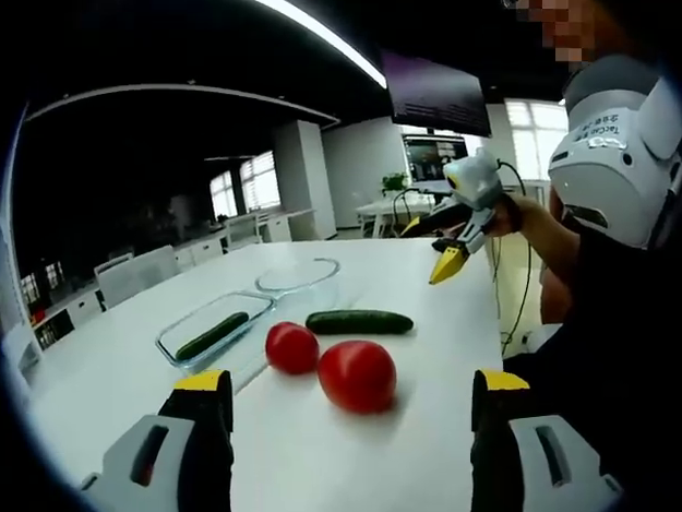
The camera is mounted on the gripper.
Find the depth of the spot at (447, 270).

11 inches.

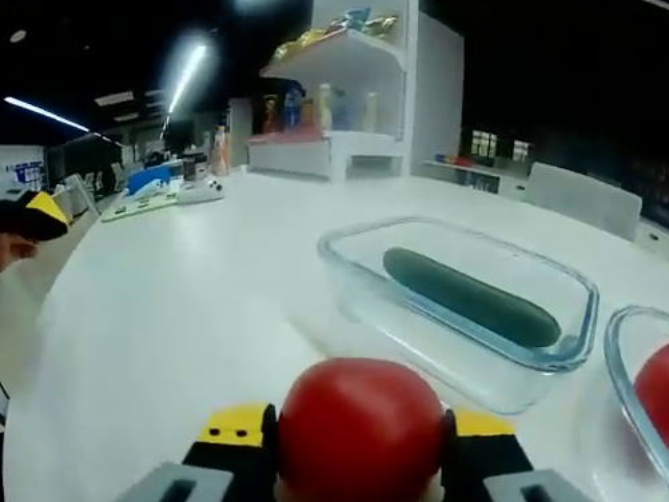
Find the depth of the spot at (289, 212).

22 inches.

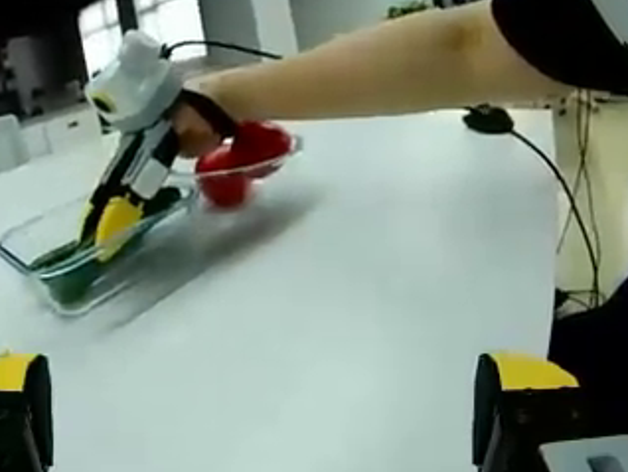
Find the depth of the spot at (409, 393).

9 inches.

